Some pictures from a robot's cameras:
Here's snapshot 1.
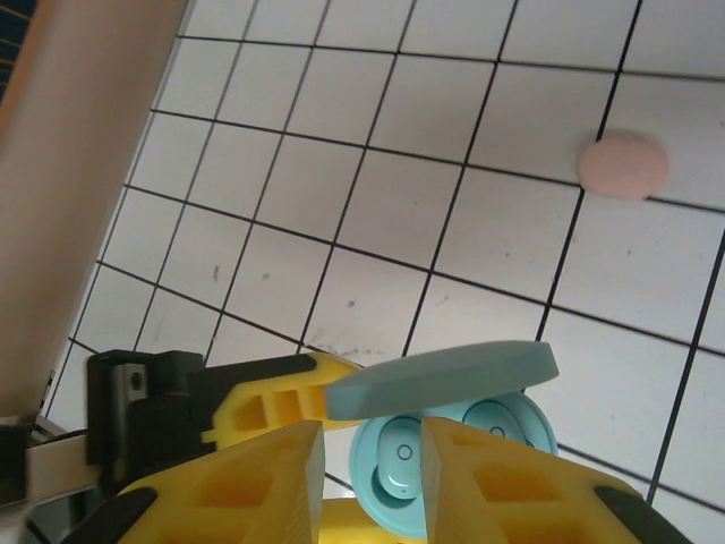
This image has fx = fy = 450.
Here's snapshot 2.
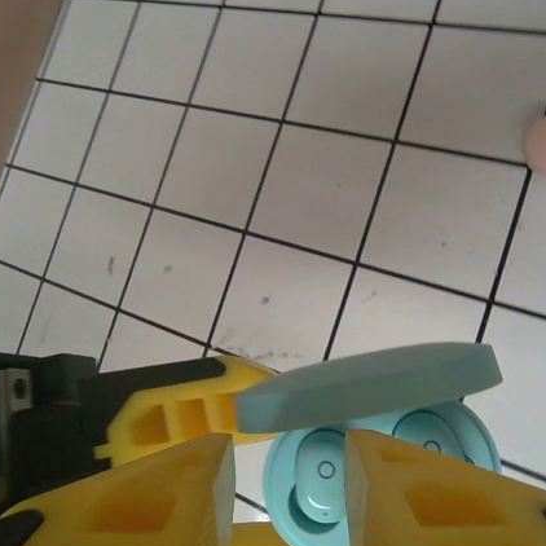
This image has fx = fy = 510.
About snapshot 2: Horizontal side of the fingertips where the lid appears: right
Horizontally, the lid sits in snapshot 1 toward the right.
